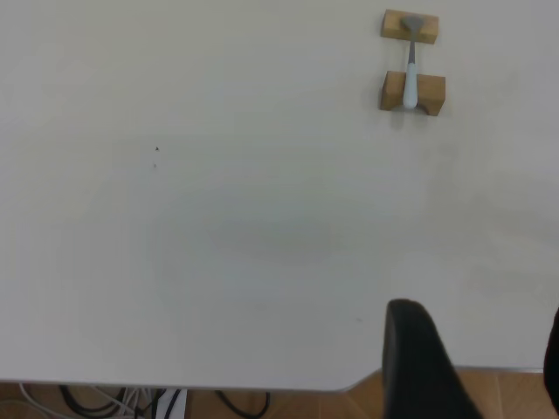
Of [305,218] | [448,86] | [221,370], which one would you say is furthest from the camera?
[448,86]

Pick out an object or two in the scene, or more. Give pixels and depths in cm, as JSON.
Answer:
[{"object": "spoon", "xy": [410, 79], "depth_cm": 55.5}]

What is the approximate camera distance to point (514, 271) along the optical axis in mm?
503

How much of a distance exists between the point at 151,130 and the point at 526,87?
411mm

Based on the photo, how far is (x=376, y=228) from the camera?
1.714ft

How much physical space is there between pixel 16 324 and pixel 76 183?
146mm

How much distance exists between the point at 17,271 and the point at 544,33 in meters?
0.624

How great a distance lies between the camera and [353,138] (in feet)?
1.860

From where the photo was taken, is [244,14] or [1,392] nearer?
[244,14]

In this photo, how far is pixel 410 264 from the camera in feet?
1.663

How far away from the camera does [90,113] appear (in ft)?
1.901

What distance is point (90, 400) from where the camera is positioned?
4.136ft

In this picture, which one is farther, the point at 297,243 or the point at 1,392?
the point at 1,392

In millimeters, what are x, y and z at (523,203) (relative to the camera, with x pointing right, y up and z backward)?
(235, 12, -533)

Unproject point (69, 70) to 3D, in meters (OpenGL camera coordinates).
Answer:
(-0.242, 0.163, -0.605)

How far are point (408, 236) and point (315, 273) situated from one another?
9.8cm

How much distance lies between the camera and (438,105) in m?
0.560

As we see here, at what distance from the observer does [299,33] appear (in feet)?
2.062
